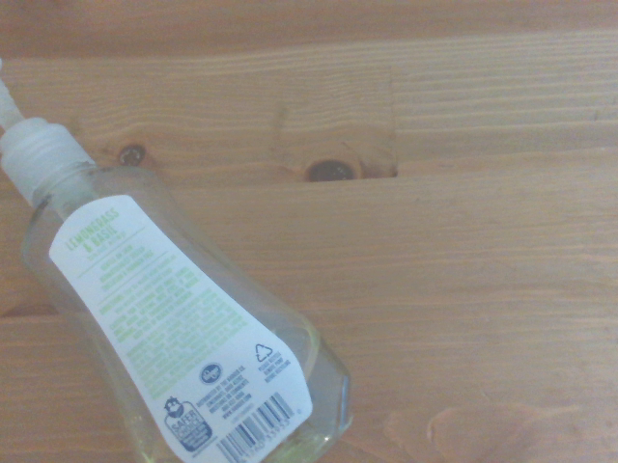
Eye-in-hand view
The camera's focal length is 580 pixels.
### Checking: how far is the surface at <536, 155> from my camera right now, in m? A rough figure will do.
0.24 meters

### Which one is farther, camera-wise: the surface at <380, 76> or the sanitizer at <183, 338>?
the surface at <380, 76>

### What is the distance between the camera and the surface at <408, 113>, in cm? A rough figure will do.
24 centimeters

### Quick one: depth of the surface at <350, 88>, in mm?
241 millimeters

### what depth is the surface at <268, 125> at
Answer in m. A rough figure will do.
0.24 meters

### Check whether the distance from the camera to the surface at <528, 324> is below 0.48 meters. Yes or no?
yes

